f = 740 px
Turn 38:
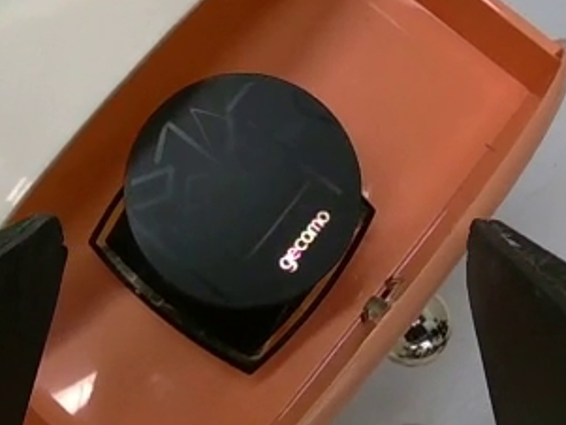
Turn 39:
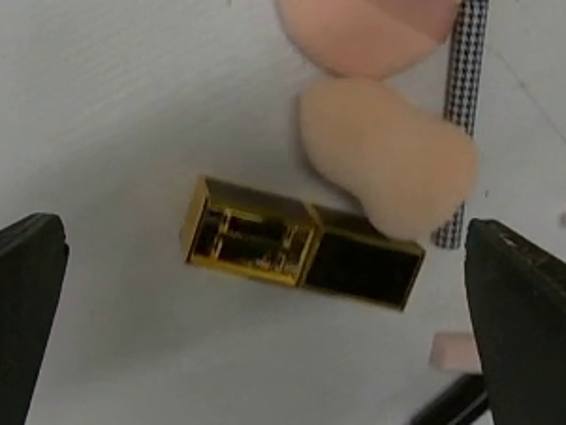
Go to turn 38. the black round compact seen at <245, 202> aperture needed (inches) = 2.4
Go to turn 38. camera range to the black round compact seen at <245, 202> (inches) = 7.4
